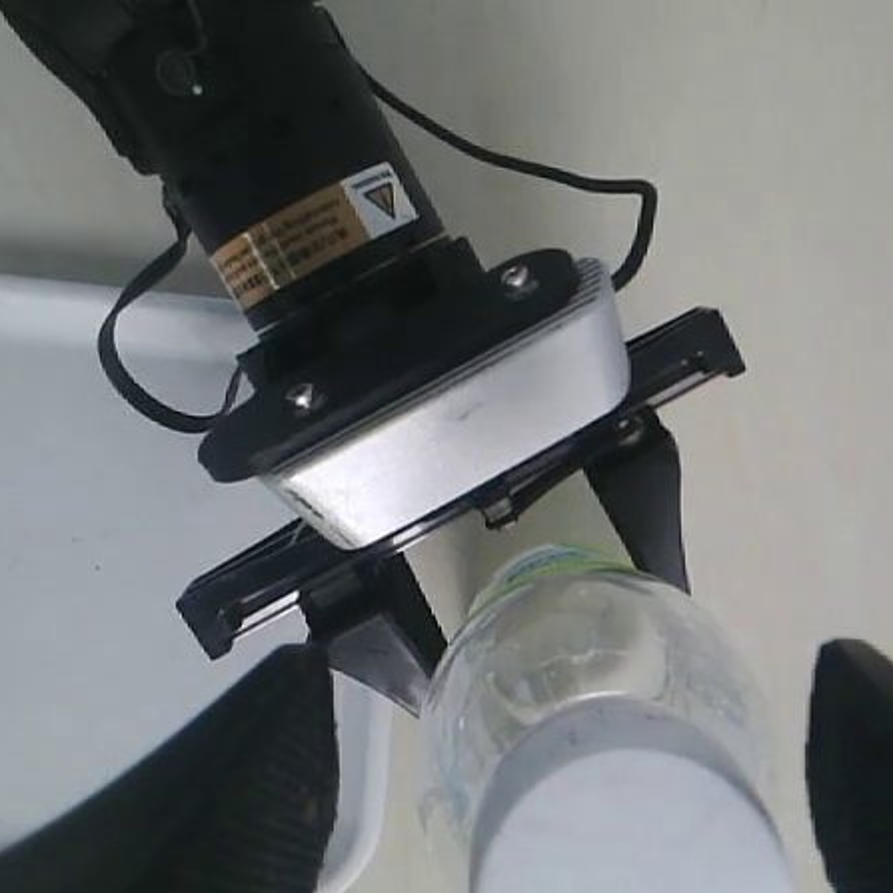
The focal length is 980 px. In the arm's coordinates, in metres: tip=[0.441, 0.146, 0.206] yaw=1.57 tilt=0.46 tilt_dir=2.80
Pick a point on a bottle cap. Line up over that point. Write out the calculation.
Bottle cap: at (628, 862)
Going straight down, the gripper lands at: (572, 710)
Offset right in the image ≈ 0.005 m
Offset up in the image ≈ -0.016 m
Image right, in the arm's axes = (cos(yaw), sin(yaw)) = (cos(1.57), sin(1.57)) = (0.001, 1.000)
Image up, in the arm's axes = (-sin(yaw), cos(yaw)) = (-1.000, 0.001)
Move = offset right × image right + offset up × image up = 0.005 × (0.001, 1.000) + (-0.016) × (-1.000, 0.001) = (0.016, 0.005) m
New position = tip + move = (0.441, 0.146) + (0.016, 0.005) = (0.457, 0.151) m
Length of the move = √(0.016² + 0.005²) = 0.017 m
Already lined up (within 0.02 m)? 0.017 < 0.02, so yes
